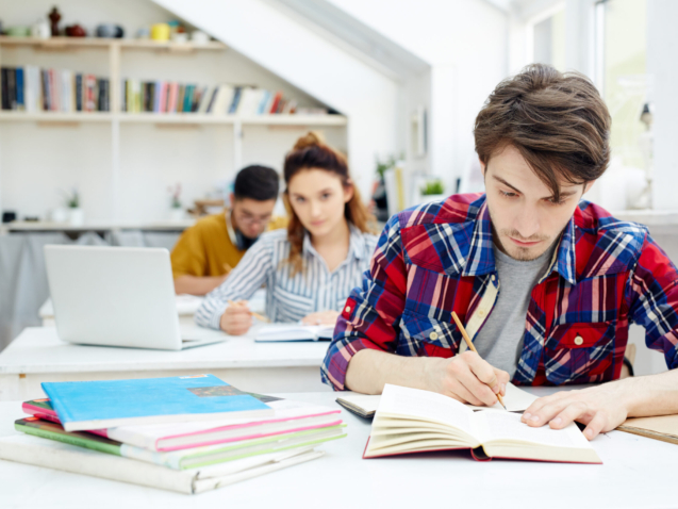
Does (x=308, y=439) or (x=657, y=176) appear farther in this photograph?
(x=657, y=176)

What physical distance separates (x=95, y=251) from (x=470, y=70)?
2.31 metres

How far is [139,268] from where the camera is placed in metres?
1.61

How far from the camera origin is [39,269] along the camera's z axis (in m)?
3.73

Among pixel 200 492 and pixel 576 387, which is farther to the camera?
pixel 576 387

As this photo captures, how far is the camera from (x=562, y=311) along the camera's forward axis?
4.14 ft

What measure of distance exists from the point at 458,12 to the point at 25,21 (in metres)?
3.37

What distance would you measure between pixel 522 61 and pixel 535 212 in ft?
7.98

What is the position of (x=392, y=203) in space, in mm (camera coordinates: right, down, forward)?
(323, -306, 3986)

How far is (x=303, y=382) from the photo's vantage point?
1.64m

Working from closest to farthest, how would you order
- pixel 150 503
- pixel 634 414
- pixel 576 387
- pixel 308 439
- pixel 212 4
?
pixel 150 503, pixel 308 439, pixel 634 414, pixel 576 387, pixel 212 4

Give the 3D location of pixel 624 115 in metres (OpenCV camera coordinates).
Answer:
(0.92, -0.45, 2.13)

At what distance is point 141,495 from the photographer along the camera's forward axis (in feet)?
2.33

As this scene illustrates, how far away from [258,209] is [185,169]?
2.27m

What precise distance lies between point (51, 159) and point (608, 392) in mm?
4830

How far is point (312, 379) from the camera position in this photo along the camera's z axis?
165 cm

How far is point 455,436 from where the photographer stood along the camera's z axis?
0.81m

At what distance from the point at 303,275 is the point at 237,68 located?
130 inches

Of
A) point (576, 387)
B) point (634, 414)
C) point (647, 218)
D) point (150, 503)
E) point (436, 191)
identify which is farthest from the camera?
point (436, 191)

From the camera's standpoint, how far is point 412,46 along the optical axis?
3.31 metres

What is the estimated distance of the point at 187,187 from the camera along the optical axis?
5078 mm

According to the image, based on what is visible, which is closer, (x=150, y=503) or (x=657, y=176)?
(x=150, y=503)

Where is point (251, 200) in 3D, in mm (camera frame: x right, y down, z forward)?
(-395, -243, 2977)
